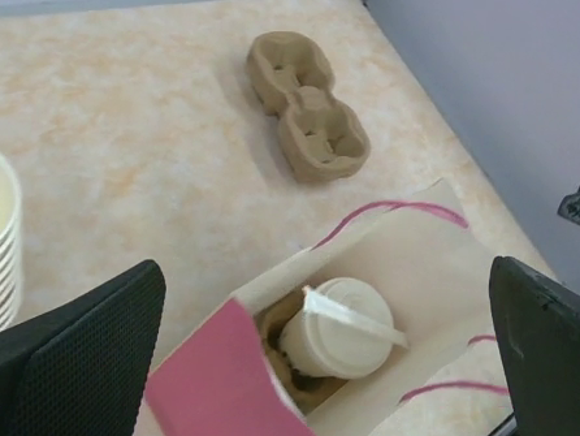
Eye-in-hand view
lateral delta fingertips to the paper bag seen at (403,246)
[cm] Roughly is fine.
7 centimeters right
